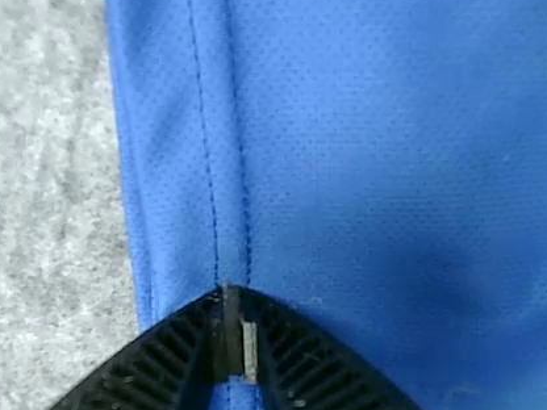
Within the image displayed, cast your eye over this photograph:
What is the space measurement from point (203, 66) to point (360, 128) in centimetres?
2.9

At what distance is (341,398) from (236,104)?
0.05 m

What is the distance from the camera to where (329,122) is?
10.5cm

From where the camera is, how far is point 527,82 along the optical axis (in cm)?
10.4

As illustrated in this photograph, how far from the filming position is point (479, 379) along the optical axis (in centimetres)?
12.5

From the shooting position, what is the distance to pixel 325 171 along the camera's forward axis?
0.11 metres

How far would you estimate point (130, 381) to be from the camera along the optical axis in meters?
0.10

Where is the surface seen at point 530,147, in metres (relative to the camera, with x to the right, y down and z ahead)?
(0.046, -0.010, 0.108)

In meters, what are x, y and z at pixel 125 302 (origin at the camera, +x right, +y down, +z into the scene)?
(-0.032, 0.021, 0.127)

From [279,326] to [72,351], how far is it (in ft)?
0.17

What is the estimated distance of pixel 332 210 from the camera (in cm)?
11.1

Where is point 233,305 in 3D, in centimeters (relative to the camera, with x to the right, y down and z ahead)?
(-0.8, 2.0, 11.7)

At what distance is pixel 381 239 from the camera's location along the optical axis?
114 millimetres

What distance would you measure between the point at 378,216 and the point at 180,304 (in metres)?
0.04

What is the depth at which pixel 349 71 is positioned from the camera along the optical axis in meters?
0.10

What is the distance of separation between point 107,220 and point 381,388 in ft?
0.20

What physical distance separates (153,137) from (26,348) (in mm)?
61

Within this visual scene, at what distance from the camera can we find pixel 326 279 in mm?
117
